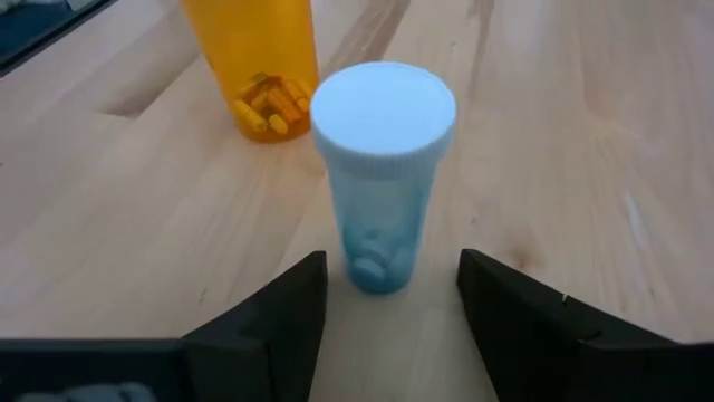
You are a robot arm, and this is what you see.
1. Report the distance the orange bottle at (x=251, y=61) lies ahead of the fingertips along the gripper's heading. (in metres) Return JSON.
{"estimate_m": 0.031}
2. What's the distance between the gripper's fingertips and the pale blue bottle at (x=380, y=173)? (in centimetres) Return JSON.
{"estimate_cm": 5.4}
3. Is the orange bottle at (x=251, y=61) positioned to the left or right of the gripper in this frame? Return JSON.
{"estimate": "left"}
